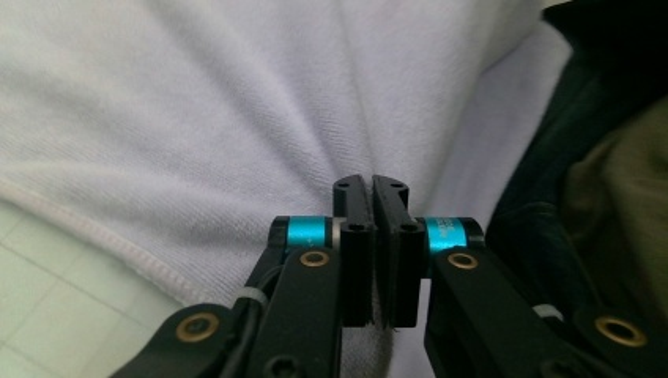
Point column 208, row 85 lies at roughly 138 millimeters from the camera.
The estimated depth of point column 66, row 112 from the camera is 117 millimeters.
Checking point column 213, row 254 against point column 512, row 295, the one with less depth is point column 512, row 295.
Looking through the camera, point column 336, row 224 is about 85 millimeters away.
Point column 208, row 85 and point column 213, row 254 are 76 millimeters apart.
The depth at point column 117, row 222 is 94 millimeters.
The depth at point column 185, row 266 is 91 millimeters.
